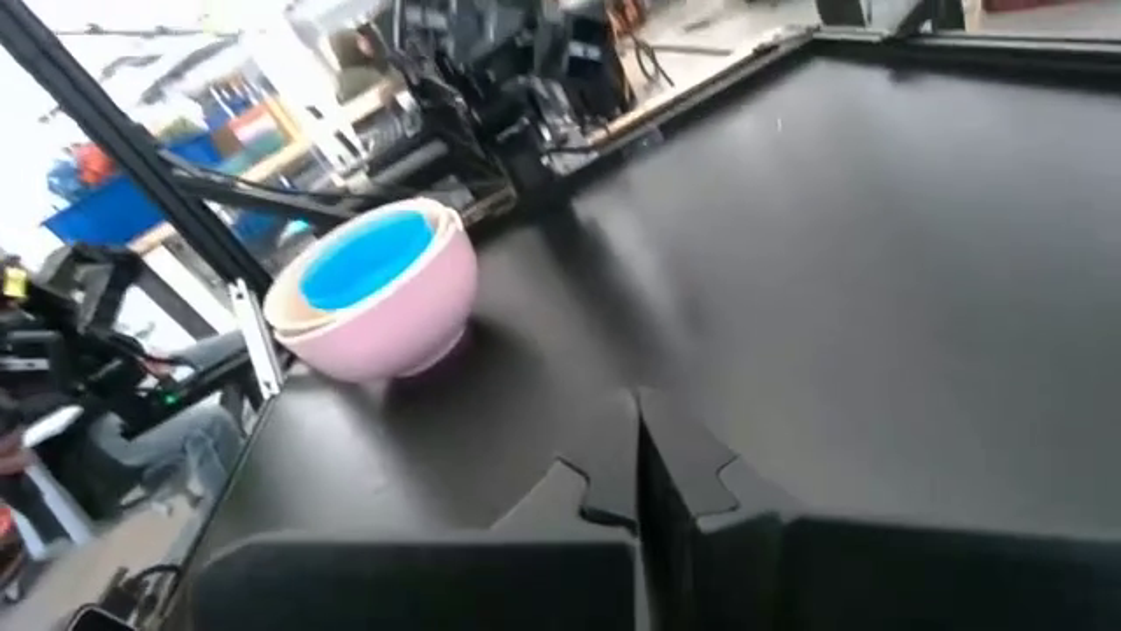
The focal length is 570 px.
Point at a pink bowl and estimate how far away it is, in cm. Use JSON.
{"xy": [394, 333], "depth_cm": 45.4}
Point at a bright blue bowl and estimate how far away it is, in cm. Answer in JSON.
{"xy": [368, 260], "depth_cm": 56.2}
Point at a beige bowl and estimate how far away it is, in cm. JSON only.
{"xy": [286, 291], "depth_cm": 52.1}
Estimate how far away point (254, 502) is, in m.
0.484
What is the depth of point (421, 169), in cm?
109.7
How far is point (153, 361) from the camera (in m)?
0.809
